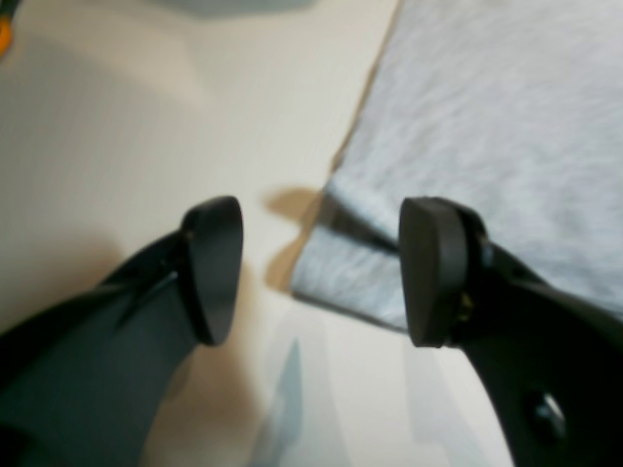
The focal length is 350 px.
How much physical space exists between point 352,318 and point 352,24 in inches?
10.17

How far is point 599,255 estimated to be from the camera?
187 millimetres

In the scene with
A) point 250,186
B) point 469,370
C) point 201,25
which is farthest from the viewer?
point 201,25

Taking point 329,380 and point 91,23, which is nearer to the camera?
point 329,380

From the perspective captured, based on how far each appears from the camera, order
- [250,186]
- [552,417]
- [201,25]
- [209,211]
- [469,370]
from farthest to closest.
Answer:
[201,25] → [250,186] → [469,370] → [209,211] → [552,417]

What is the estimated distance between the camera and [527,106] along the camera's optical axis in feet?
0.804

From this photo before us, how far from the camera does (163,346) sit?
80 mm

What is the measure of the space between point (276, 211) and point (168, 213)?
7.1 centimetres

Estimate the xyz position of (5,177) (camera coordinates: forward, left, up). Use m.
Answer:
(0.263, 0.220, 0.040)

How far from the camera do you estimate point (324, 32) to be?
0.306m

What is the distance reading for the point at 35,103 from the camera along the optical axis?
0.295m

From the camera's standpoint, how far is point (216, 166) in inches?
9.71

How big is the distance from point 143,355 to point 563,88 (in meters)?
0.310

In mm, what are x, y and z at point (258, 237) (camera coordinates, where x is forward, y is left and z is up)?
(217, 32, -2)

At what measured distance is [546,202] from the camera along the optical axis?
0.209 metres

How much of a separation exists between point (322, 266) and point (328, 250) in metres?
0.011

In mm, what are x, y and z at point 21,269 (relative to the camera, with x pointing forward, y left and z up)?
(225, 180, -22)

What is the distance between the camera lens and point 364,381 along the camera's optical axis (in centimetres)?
17.0

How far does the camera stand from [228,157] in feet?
0.818

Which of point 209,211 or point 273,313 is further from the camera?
point 273,313

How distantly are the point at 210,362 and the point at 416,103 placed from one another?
8.62 inches

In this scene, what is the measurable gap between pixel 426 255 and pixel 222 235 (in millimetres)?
56

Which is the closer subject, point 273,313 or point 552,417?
point 552,417
